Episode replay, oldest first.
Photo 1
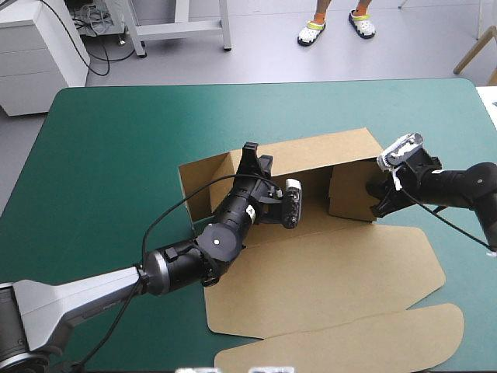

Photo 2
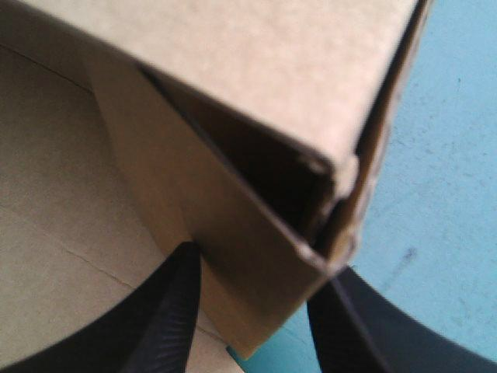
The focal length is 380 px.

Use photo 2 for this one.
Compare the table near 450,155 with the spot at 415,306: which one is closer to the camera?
the spot at 415,306
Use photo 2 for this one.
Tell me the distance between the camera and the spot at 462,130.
approximately 0.280 meters
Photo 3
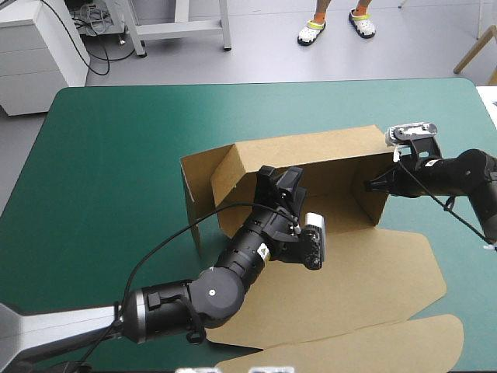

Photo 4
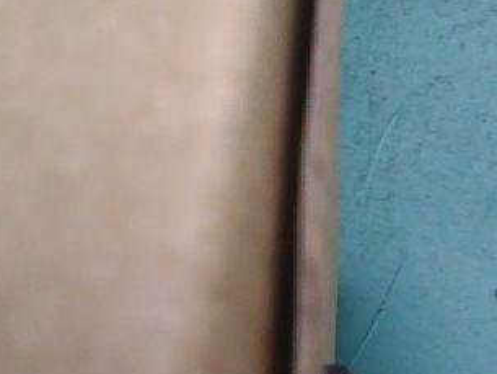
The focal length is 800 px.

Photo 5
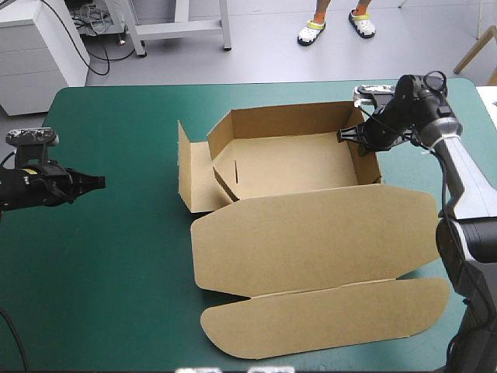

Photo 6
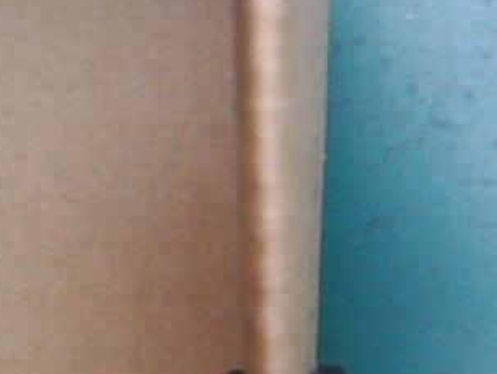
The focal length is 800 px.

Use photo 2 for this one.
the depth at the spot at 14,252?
approximately 0.231 meters
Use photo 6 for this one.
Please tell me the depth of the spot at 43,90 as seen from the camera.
approximately 0.172 meters
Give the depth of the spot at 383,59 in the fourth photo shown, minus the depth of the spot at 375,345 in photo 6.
0.059 meters
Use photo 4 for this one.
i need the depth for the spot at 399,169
approximately 0.265 meters
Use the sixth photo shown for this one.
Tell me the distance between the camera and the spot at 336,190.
approximately 0.217 meters
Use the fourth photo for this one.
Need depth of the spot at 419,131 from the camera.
approximately 0.268 meters
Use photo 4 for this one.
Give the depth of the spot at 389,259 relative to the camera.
approximately 0.258 meters
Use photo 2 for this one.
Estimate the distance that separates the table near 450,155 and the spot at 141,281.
approximately 0.223 meters
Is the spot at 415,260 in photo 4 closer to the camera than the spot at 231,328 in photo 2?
nope
